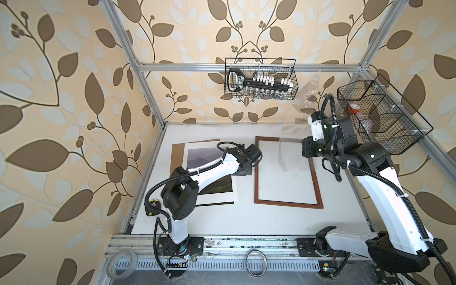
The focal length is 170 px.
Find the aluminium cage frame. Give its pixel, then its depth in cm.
(358, 69), 92.9 cm
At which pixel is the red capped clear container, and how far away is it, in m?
(354, 107), 0.894 m
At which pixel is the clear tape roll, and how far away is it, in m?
(121, 264), 0.719 m
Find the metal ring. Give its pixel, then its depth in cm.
(264, 253), 74.8 cm
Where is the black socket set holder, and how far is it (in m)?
(236, 81), 0.864 m
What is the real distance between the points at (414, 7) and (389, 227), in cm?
85.6
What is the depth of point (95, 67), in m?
0.70
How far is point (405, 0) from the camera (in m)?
0.70
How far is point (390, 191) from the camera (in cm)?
38.4
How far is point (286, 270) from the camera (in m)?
0.71
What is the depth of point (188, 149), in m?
1.09
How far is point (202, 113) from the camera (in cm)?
120.4
